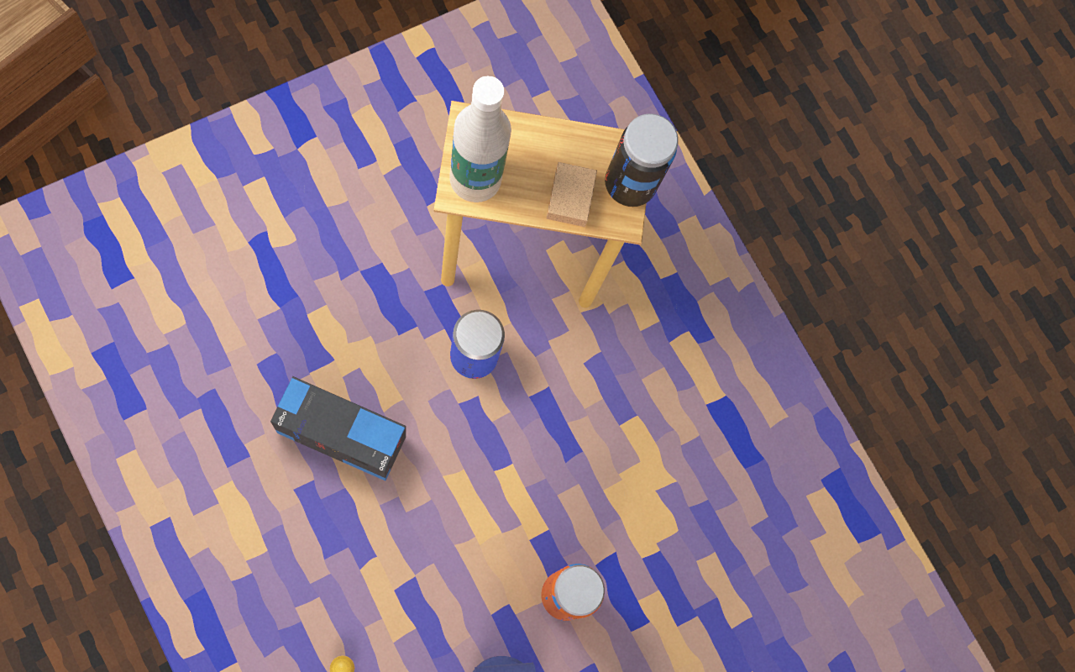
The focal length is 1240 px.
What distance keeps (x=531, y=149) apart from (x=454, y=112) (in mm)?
99

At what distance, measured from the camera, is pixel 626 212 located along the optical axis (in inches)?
56.57

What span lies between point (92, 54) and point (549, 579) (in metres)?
1.332

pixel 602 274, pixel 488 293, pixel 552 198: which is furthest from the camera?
pixel 488 293

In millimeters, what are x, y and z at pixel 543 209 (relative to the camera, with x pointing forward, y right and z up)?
(1427, 7, 146)

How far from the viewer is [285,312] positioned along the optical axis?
5.516ft

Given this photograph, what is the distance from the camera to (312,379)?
65.45 inches

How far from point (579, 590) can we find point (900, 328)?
132.1cm

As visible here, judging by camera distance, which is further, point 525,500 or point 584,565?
point 525,500

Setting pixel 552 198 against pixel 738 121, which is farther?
pixel 738 121

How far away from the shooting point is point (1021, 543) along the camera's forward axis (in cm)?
247.2

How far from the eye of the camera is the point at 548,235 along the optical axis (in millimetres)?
1747

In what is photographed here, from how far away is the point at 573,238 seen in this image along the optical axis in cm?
175.0

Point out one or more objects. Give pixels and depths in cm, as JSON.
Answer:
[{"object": "box", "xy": [338, 428], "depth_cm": 155.9}, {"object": "can", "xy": [476, 343], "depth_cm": 157.2}]

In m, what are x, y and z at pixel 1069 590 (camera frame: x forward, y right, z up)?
(2.458, 1.057, -0.506)

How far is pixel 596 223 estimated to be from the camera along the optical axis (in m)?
1.429

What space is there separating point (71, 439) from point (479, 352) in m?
0.547

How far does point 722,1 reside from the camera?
2704 mm
